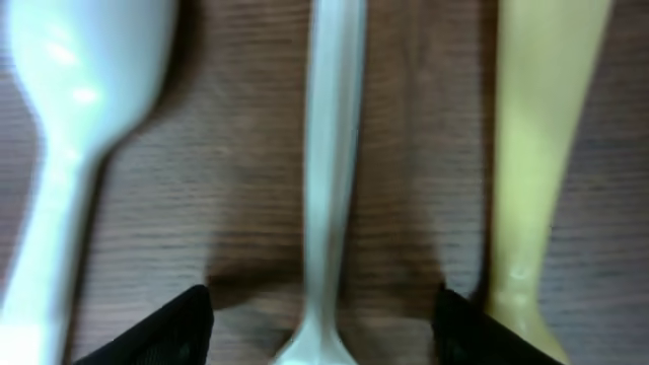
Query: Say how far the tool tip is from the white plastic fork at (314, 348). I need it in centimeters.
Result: About 1.5 cm
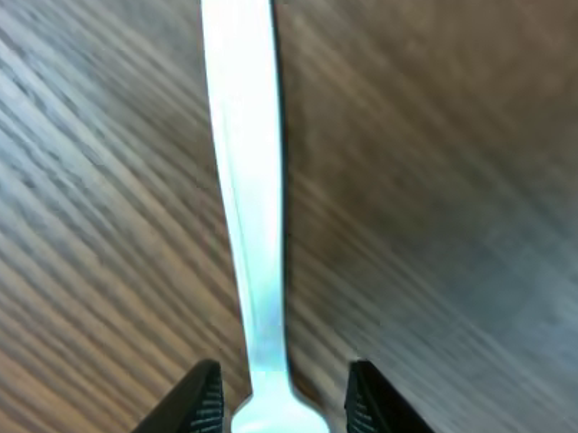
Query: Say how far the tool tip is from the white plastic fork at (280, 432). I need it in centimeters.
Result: About 3.8 cm
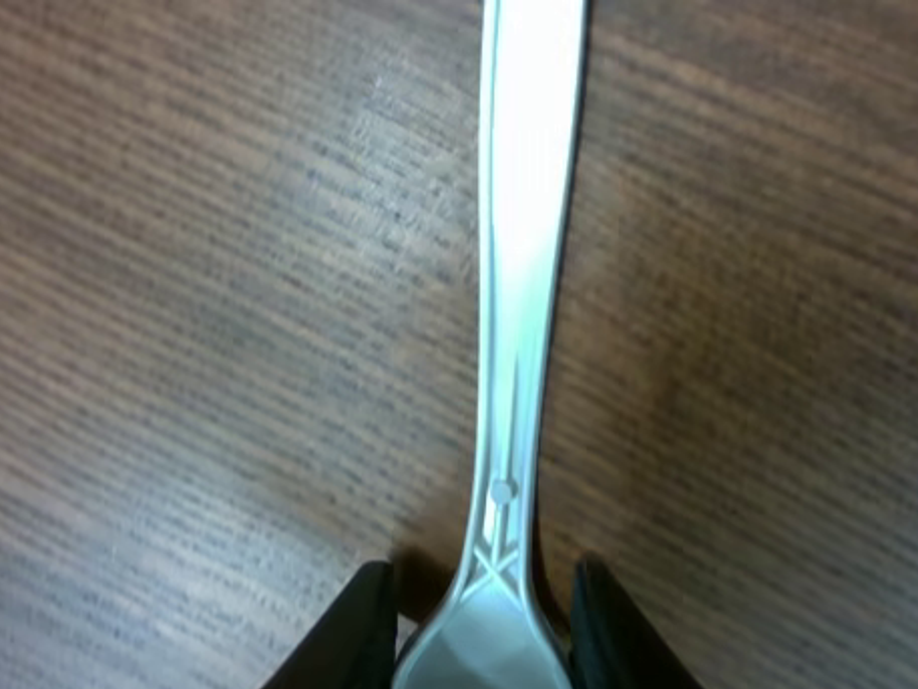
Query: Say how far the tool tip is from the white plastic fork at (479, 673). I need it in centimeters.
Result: About 1.4 cm
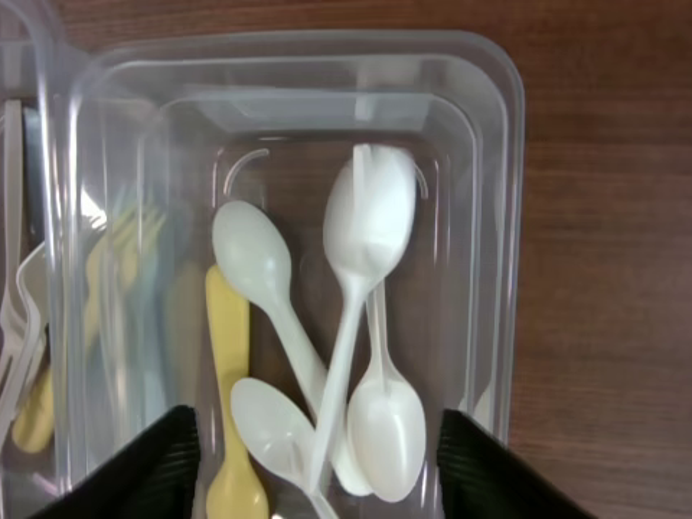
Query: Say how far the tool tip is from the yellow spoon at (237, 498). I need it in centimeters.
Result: About 18.1 cm
